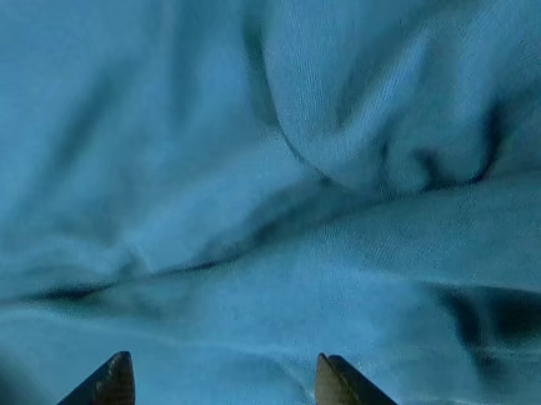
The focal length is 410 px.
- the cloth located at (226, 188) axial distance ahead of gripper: 11.6 cm
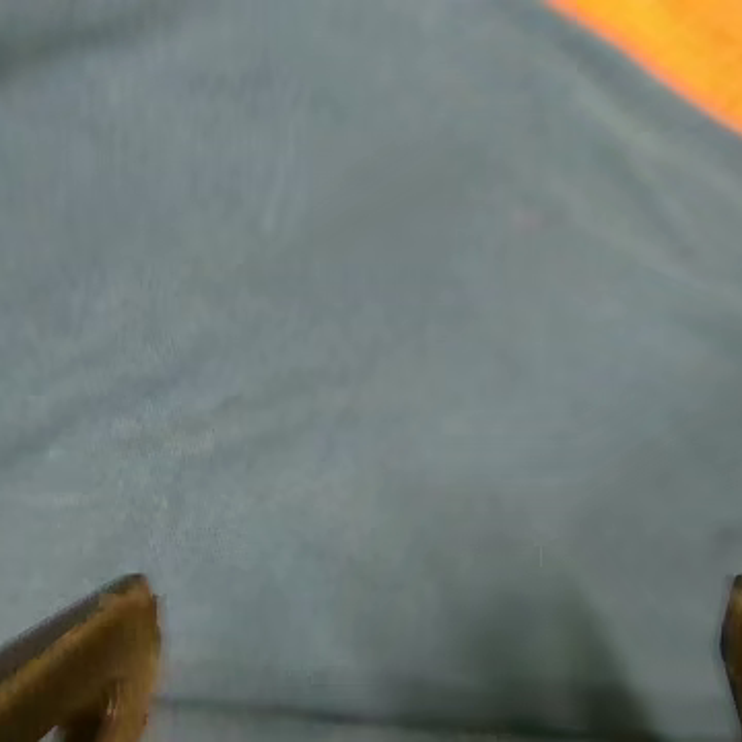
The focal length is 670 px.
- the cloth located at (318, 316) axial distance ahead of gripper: 12.7 cm
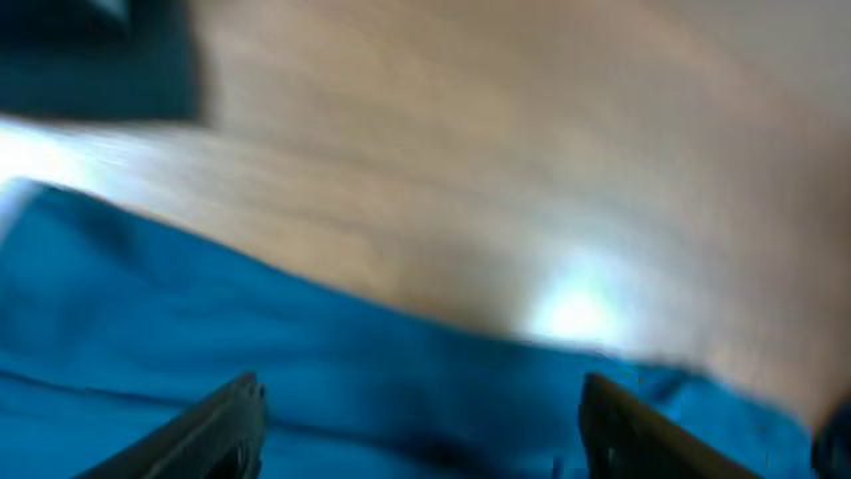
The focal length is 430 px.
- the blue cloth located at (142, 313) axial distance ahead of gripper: 13.6 cm
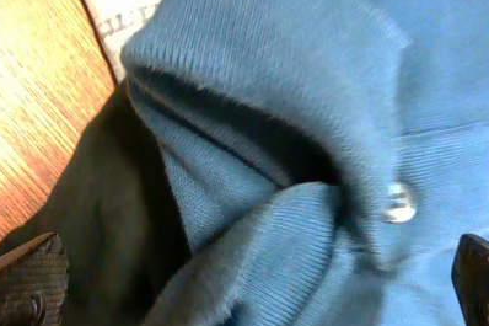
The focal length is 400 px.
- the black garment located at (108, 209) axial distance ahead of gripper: 6.3 cm
